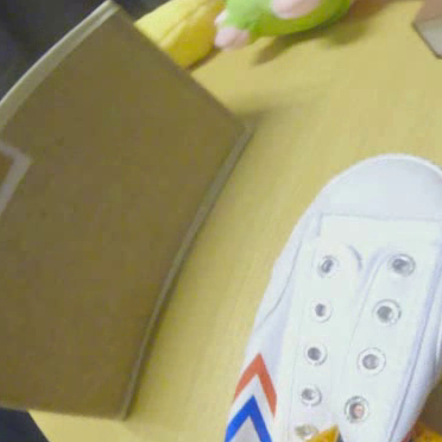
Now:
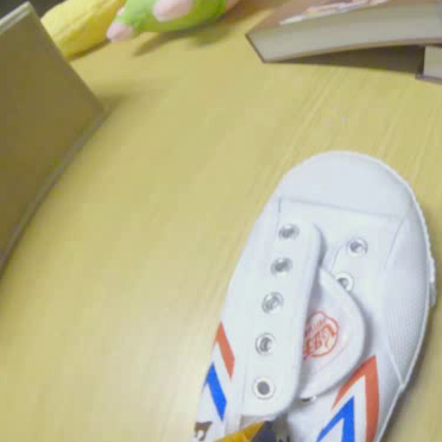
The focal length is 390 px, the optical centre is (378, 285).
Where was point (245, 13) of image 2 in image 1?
[371, 9]
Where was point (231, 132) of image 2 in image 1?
[437, 144]
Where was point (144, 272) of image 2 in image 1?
hidden
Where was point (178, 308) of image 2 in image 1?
hidden
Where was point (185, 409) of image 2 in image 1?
out of view
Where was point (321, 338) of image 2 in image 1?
moved
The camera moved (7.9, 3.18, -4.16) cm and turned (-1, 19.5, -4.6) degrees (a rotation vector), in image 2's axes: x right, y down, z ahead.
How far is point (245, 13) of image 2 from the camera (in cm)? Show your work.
Match in image 1: (371, 9)
Lens distortion: too large to triangulate
Depth by eye ~ 32.7 cm
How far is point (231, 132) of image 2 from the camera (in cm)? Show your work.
Match in image 1: (437, 144)
Lens distortion: too large to triangulate
Depth by eye ~ 25.6 cm
